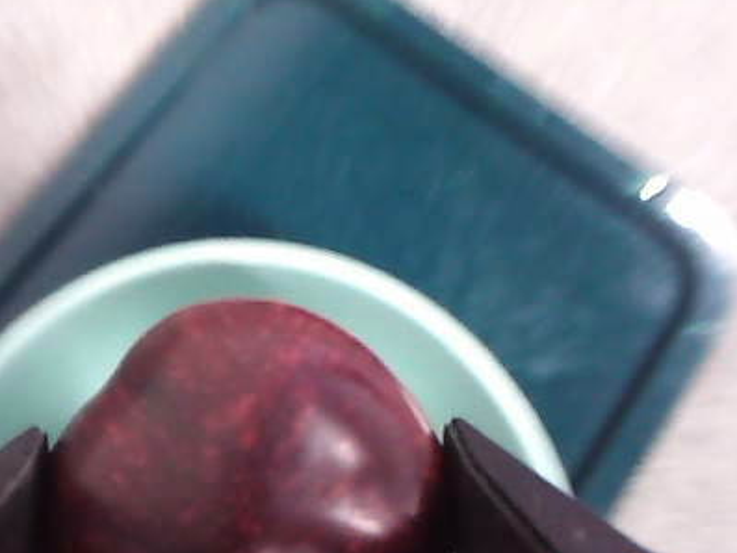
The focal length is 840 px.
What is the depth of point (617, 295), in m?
0.225
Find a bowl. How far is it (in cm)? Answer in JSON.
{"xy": [56, 355], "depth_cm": 16.6}
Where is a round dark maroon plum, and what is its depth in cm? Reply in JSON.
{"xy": [249, 533], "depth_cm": 10.3}
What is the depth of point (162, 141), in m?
0.228
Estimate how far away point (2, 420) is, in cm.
16.3
